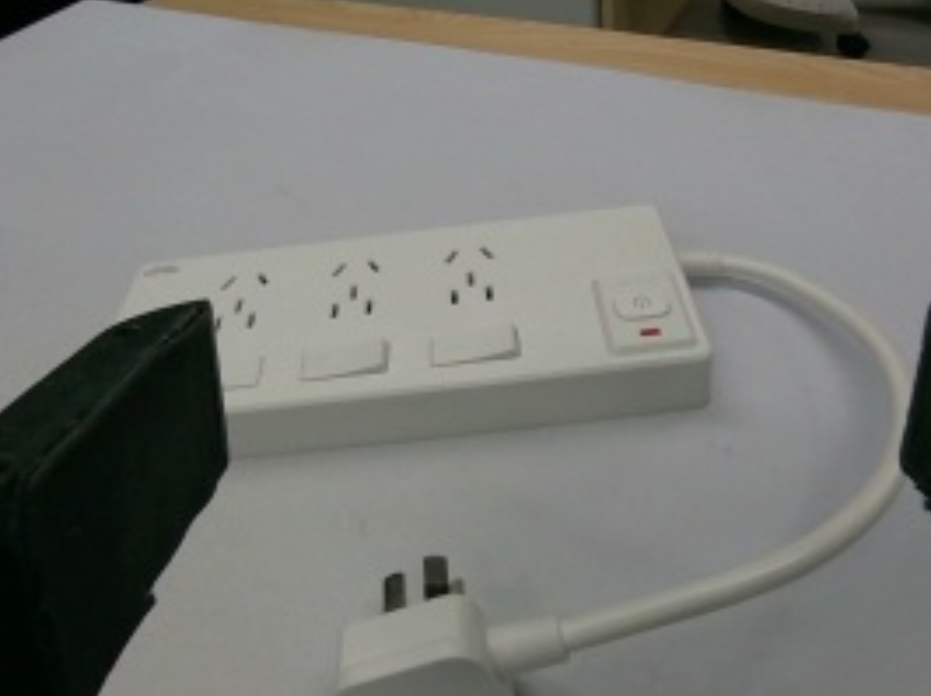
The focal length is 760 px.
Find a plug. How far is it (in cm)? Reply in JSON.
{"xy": [418, 655], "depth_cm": 16.8}
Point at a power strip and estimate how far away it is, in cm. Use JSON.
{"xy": [505, 323], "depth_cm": 26.0}
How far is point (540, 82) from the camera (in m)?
0.445
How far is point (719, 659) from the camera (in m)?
0.195
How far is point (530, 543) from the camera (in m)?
0.225
